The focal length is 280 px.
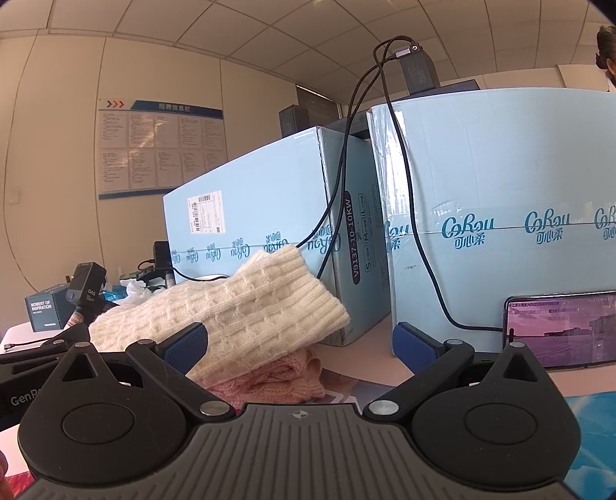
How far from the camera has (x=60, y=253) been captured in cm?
141.8

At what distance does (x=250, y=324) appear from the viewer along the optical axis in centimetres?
23.7

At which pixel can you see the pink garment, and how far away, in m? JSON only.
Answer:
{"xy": [270, 378], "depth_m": 0.247}

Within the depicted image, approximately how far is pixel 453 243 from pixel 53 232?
209.3 centimetres

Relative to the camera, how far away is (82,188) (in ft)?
5.054

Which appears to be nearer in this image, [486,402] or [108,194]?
[486,402]

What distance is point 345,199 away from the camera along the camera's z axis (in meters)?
0.358

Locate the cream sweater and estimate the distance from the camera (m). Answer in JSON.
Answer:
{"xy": [238, 311], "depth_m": 0.234}

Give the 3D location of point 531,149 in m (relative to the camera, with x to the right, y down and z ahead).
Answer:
(0.228, -0.105, 0.197)

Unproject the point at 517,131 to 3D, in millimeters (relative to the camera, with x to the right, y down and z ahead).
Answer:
(215, -122, 201)

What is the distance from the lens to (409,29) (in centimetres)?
205.2

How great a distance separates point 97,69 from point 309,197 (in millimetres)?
2413

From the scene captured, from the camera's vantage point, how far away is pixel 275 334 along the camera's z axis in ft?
0.771

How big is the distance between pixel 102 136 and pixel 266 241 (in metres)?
2.031

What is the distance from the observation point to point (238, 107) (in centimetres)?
260.0

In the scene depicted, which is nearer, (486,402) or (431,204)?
(486,402)

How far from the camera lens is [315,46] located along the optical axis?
95.91 inches

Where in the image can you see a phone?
[557, 331]

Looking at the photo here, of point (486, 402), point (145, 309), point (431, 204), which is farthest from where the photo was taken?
point (431, 204)

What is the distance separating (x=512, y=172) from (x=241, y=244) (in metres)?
0.402
